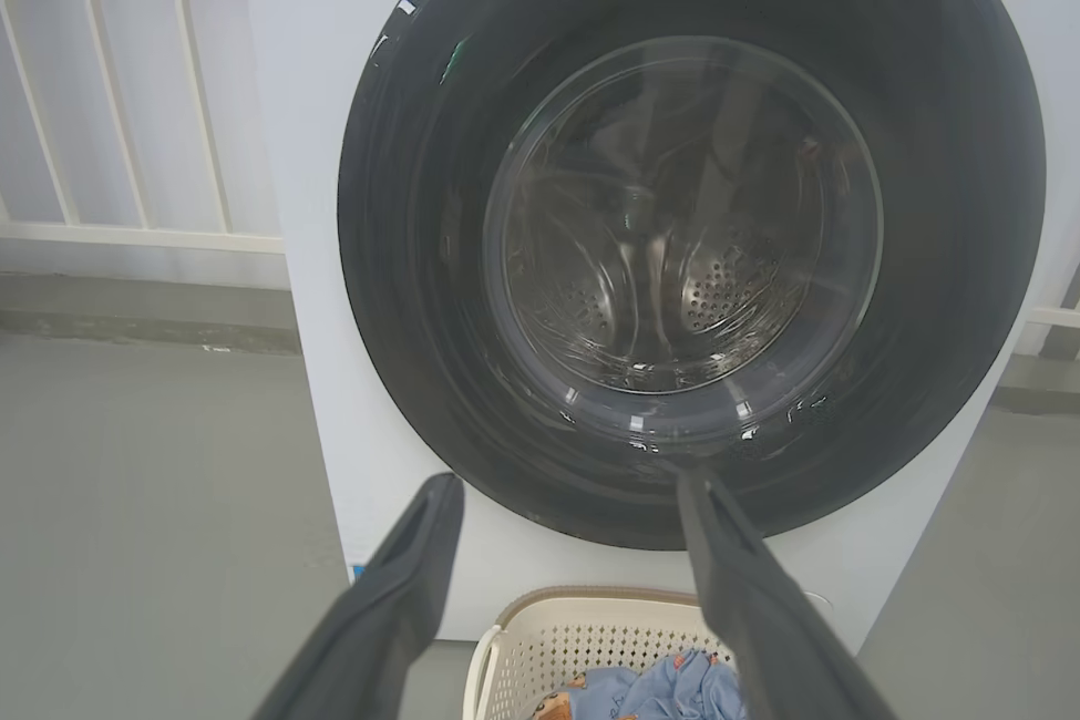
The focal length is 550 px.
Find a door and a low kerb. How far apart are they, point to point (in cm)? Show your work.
Door: pixel (409, 276), depth ≈ 39.2 cm
Low kerb: pixel (76, 316), depth ≈ 113.4 cm
Gap across the image ≈ 96.7 cm
Depth gap = 113.4 - 39.2 = 74.2 cm
Distance = √(gap across the image² + depth gap²) = √(96.7² + 74.2²) = 121.9 cm
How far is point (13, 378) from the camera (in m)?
1.04
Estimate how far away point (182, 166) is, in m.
1.05
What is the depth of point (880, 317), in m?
0.41
